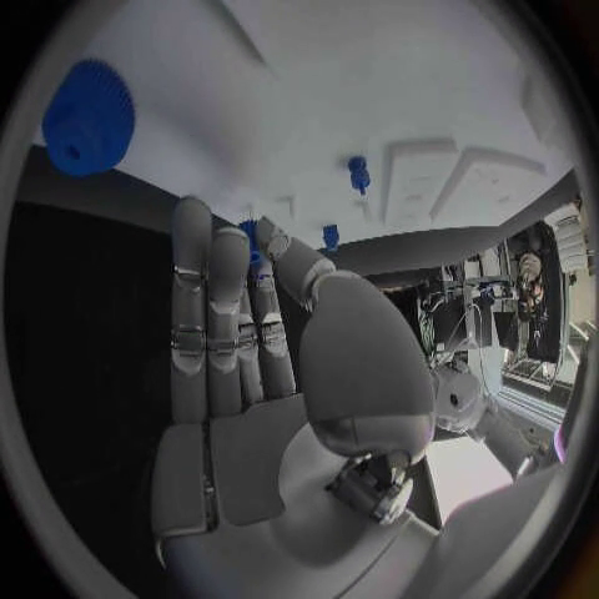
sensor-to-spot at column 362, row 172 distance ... 9.8 centimetres
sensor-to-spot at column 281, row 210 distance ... 16.3 centimetres
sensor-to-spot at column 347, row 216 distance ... 18.0 centimetres
